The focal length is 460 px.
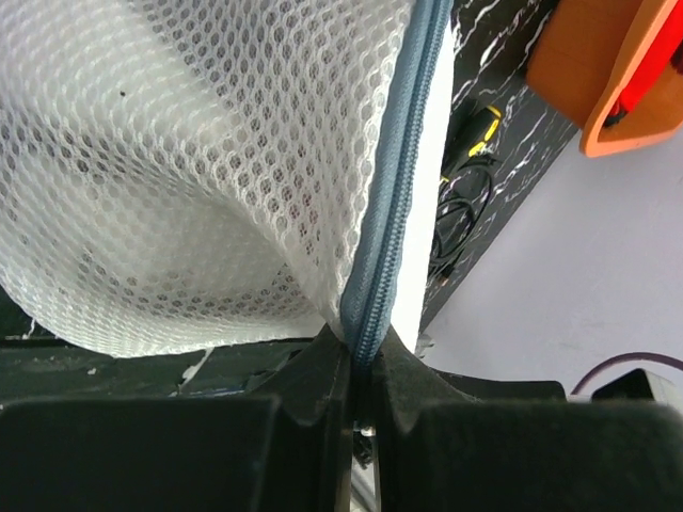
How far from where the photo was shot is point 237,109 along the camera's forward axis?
4.94 inches

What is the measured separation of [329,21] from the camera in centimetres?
11.3

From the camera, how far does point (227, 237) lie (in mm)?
144

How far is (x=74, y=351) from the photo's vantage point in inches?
12.51

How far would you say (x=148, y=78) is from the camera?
13.4cm

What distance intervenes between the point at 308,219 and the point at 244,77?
44 millimetres

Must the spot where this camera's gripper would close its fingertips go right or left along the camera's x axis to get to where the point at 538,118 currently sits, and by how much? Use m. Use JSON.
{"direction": "right", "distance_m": 0.242}

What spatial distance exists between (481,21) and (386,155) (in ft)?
1.13

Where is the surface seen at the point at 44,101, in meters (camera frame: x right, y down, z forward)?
(-0.087, -0.045, 0.139)

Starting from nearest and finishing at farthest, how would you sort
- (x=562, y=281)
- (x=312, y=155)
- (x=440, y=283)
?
1. (x=312, y=155)
2. (x=440, y=283)
3. (x=562, y=281)

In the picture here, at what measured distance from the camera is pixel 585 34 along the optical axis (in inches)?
15.86

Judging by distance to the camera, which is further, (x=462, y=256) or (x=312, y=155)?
(x=462, y=256)

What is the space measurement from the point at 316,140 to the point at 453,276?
2.077 feet

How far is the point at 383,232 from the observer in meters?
0.10

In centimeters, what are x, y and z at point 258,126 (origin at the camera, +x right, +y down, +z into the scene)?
(-2.2, -3.4, 12.4)

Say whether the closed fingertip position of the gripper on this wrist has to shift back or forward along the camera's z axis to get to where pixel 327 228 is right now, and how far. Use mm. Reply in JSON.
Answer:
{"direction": "back", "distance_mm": 41}

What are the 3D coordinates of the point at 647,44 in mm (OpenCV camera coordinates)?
(245, -170, 353)

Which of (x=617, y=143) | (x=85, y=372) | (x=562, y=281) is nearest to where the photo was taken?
(x=85, y=372)

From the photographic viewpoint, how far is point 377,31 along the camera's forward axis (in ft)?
0.35

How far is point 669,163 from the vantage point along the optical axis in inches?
25.97

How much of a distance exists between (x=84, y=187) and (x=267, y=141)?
0.06 m

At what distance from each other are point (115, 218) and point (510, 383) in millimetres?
219

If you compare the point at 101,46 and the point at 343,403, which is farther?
the point at 101,46

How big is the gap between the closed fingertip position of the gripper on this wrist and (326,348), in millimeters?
46

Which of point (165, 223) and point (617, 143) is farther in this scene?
point (617, 143)

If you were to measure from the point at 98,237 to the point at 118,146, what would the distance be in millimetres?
31

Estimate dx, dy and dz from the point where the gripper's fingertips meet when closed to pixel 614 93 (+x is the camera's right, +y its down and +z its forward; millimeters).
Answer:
(224, -156, 225)
